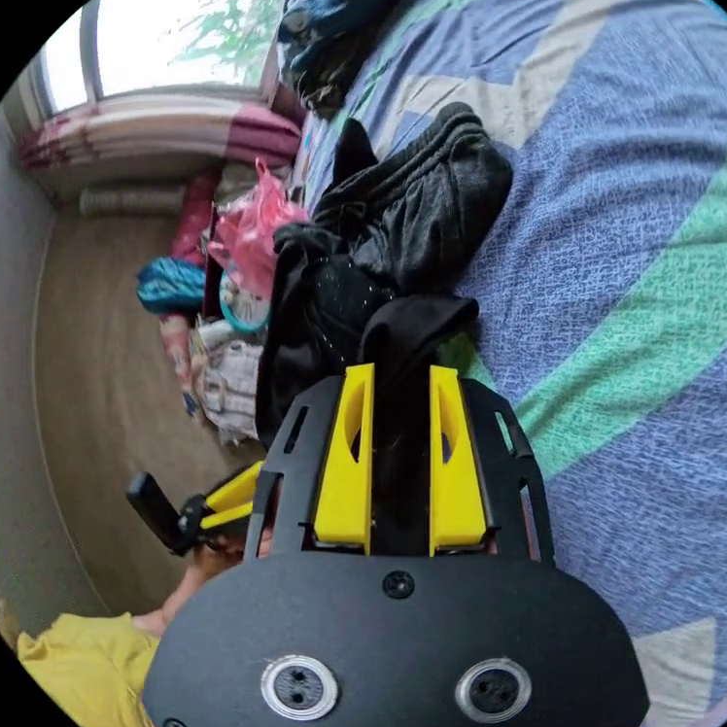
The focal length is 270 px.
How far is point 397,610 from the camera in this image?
0.038 meters

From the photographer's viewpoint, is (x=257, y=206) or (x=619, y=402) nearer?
(x=619, y=402)

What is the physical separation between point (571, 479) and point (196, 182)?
218.7cm

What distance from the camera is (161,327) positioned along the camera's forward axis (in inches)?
54.83

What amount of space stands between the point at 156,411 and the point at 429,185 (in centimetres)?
209.5

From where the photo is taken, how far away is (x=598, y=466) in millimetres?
84

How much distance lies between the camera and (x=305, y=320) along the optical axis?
259 mm

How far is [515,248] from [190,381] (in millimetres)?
1652

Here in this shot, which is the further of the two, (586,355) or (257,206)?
(257,206)

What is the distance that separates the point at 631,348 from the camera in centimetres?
7.4

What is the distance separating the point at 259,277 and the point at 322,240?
479mm

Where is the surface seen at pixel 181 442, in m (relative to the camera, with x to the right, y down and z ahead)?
(-1.275, 0.528, 1.639)

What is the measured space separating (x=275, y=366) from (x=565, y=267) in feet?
0.909

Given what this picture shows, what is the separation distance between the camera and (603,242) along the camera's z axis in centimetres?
8.1

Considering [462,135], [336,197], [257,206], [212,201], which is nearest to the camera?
[462,135]

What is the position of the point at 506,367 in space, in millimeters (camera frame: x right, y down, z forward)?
(77, 2, 134)

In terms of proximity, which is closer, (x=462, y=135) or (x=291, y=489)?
(x=291, y=489)

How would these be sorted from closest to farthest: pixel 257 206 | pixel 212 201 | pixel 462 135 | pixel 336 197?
pixel 462 135 → pixel 336 197 → pixel 257 206 → pixel 212 201

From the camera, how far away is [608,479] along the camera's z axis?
0.078 meters

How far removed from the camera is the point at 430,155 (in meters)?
0.158

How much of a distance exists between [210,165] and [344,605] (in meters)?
2.113

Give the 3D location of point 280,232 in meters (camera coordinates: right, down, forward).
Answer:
(-0.100, -0.152, 0.297)

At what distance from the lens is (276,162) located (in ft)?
4.232
